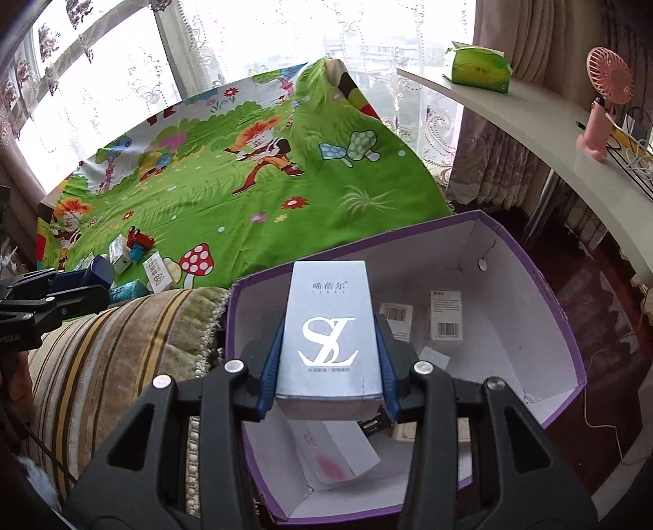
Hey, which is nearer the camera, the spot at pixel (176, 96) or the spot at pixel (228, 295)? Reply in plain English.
The nearer one is the spot at pixel (228, 295).

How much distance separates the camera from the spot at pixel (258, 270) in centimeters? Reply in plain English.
26.2 cm, roughly.

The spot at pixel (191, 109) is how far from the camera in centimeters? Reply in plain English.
Around 55.4 cm.

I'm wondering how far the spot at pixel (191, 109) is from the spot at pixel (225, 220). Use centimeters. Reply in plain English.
Roughly 50.1 cm in a straight line.

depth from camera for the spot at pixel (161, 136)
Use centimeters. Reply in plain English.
Close to 54.7 cm.

